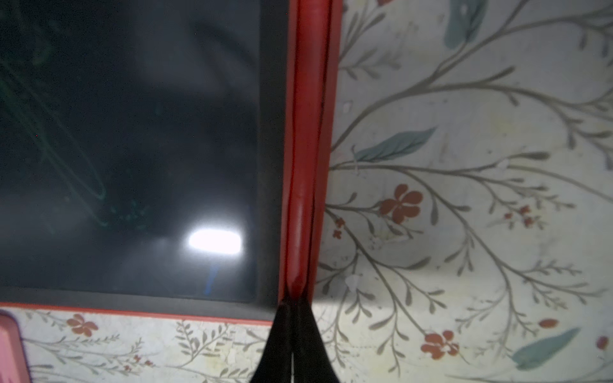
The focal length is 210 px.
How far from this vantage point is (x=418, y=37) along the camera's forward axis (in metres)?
0.07

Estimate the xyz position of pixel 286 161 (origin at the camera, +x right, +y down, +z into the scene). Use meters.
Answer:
(-0.004, -0.009, 0.079)

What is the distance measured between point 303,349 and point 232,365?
6.9cm

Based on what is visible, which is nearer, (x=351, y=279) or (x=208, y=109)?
(x=208, y=109)

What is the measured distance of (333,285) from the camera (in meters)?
0.10

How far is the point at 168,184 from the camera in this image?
8.1cm

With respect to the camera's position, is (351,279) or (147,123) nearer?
(147,123)

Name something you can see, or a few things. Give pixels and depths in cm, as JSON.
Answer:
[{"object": "tablet", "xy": [133, 131], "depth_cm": 7.6}]

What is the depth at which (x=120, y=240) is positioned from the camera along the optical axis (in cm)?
8.9

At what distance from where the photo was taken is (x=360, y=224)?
8.9 cm

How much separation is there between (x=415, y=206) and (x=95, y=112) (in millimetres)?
121

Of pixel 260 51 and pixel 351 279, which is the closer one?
pixel 260 51

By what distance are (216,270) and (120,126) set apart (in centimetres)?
6.2

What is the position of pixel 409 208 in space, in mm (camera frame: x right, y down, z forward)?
(45, 8, 86)

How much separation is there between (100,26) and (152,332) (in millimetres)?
122

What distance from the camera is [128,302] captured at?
9.8 cm

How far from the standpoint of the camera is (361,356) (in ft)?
0.36

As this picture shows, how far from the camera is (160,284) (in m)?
0.10
